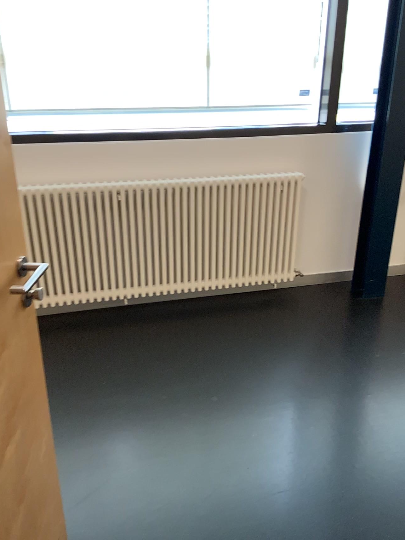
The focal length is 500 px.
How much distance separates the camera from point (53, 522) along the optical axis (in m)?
1.59

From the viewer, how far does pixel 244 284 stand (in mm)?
3378

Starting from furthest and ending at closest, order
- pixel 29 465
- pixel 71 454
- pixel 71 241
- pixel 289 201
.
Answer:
1. pixel 289 201
2. pixel 71 241
3. pixel 71 454
4. pixel 29 465

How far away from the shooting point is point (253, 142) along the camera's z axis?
10.1 ft

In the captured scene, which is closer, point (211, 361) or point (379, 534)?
point (379, 534)

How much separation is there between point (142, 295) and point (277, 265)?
3.02ft

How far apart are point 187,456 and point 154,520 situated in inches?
12.8

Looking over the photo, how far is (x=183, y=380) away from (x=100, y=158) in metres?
1.34

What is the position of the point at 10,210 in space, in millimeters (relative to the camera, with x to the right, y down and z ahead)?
(-452, -140, 1190)

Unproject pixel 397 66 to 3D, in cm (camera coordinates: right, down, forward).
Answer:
(111, -116, 282)

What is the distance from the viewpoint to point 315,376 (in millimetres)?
2602

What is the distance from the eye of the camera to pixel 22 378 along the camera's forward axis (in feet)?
4.36

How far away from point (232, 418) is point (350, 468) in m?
0.55

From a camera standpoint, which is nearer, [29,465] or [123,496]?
[29,465]

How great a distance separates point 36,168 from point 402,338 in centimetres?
232

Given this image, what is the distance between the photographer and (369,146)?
313cm

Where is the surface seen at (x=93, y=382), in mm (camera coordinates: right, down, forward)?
(-545, 564, 2539)

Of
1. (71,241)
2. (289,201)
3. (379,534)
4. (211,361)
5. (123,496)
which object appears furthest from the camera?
(289,201)

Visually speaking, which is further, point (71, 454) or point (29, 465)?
point (71, 454)

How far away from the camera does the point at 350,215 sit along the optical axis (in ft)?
11.4

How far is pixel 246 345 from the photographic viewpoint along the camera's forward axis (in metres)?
2.88

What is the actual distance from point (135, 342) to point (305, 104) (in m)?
1.82

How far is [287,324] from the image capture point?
3107 mm
